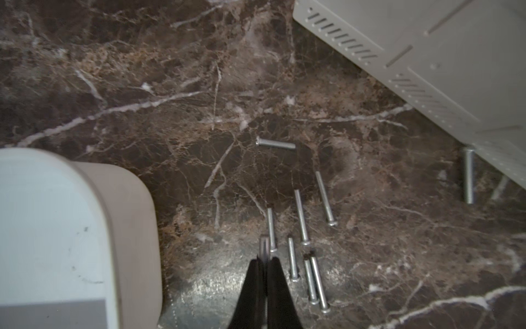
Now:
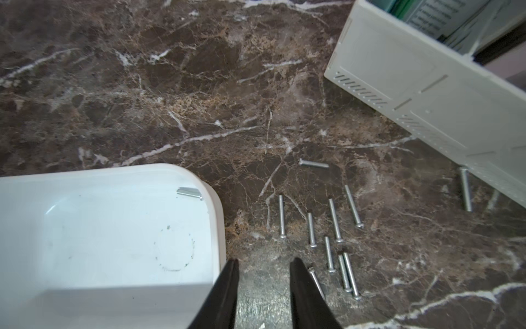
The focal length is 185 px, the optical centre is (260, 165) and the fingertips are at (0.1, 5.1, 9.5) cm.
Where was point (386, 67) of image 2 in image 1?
out of view
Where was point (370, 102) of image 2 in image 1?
[354, 56]
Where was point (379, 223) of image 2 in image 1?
[357, 219]
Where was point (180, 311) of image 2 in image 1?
out of view
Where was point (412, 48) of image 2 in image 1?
out of view
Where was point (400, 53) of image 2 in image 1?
out of view
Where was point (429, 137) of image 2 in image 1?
[429, 107]
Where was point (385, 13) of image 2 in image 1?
out of view
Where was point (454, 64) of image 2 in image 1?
out of view
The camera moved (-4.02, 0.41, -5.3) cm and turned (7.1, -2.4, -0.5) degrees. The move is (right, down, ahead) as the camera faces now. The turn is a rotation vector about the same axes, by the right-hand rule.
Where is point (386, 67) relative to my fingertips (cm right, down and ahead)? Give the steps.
In image 1: out of view, so can't triangulate
Depth by eye ≈ 16.0 cm
Right of the camera ≈ 10.9 cm
Down from the camera ≈ -7.9 cm
From the fingertips = (right, down, depth) - fingertips = (10.9, -7.9, 16.0) - (0.1, 5.1, 9.5) = (10.8, -13.0, 6.5) cm
Between the fingers? no
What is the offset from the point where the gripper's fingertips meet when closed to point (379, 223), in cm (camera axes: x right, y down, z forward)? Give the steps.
In image 1: (357, 219)
Lens distortion: small
With the camera's turn undone = (357, 219) rotated by (-7.1, 2.4, 0.5) degrees = (371, 248)
Shift in y = 248 - 223 = 25 px
Pixels from centre = 248 - 165 = 83 px
Depth = (focal length * move down - pixels from centre * move ahead) / shift = (185 * 0.41 - 83 * (-5.3)) / 25 = (75.85 - (-439.9)) / 25 = 515.75 / 25 = 20.6 cm
Right of the camera ≈ 13.2 cm
Down from the camera ≈ 6.1 cm
From the fingertips = (right, down, depth) - fingertips = (13.2, 6.1, 20.6) - (0.1, 5.1, 9.5) = (13.1, 1.0, 11.1) cm
Between the fingers? no
